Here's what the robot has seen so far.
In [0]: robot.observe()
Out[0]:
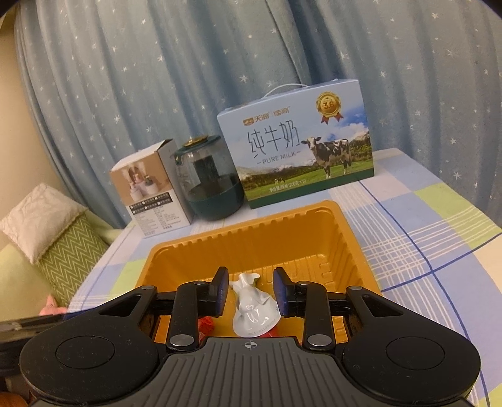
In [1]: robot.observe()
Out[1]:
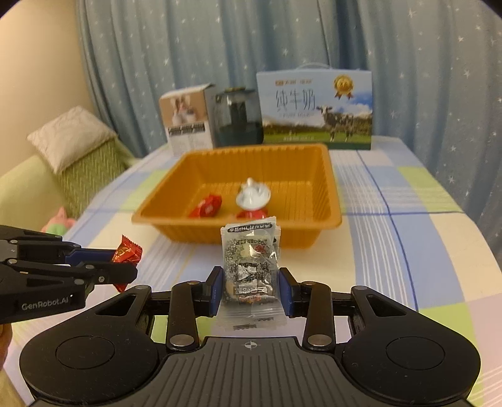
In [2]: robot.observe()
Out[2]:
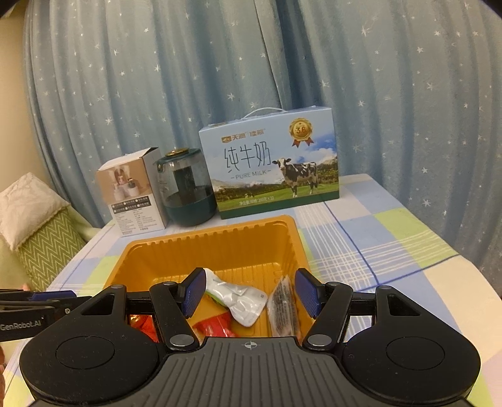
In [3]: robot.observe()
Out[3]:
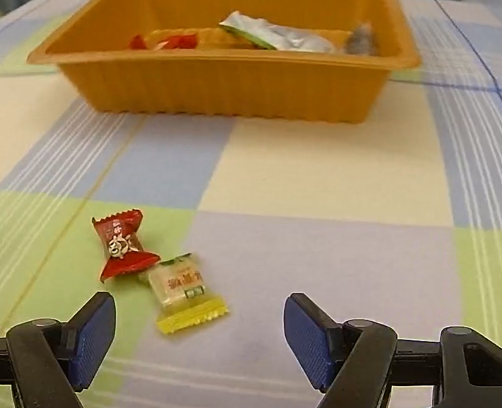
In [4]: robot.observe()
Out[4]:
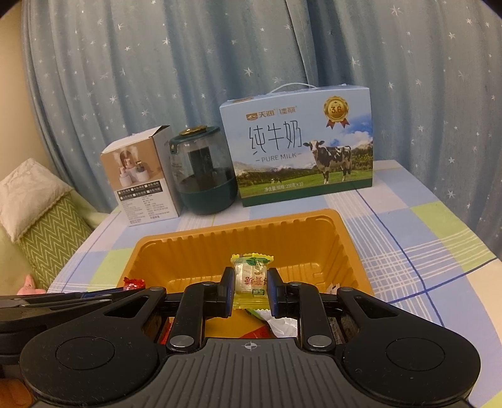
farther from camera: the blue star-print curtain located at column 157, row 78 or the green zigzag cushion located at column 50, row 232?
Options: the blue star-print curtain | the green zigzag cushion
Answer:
the green zigzag cushion
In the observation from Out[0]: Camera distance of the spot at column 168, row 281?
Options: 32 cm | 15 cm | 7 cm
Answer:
32 cm
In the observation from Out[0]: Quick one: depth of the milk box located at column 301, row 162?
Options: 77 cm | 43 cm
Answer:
43 cm
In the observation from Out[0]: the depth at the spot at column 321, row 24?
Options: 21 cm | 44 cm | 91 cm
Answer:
44 cm
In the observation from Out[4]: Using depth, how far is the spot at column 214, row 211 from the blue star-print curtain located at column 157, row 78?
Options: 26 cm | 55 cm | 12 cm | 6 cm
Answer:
55 cm
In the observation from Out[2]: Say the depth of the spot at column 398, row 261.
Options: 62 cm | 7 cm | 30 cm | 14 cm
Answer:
30 cm
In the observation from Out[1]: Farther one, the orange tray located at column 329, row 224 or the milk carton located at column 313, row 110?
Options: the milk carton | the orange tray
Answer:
the milk carton
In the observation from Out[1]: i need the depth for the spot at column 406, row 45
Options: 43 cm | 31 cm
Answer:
43 cm
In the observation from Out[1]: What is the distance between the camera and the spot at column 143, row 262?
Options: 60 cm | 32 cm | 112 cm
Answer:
32 cm
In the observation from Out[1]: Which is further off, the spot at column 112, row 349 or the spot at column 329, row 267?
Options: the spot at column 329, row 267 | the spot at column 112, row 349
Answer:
the spot at column 329, row 267
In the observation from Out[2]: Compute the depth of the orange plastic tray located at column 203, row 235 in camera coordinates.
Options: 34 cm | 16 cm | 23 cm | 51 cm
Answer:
34 cm
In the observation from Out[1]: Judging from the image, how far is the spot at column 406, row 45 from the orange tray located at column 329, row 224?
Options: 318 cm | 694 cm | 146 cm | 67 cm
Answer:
67 cm
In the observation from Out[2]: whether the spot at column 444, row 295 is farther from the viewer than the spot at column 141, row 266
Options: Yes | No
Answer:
No
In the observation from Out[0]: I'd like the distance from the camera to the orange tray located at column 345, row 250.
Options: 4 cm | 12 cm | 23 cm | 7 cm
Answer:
23 cm
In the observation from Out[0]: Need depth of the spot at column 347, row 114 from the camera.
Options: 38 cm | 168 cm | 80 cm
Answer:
38 cm
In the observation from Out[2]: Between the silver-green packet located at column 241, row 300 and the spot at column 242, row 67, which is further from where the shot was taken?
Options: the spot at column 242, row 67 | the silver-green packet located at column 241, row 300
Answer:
the spot at column 242, row 67
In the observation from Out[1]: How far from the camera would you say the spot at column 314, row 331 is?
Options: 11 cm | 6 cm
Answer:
6 cm
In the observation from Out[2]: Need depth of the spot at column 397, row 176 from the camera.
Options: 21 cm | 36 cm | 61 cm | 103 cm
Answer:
61 cm
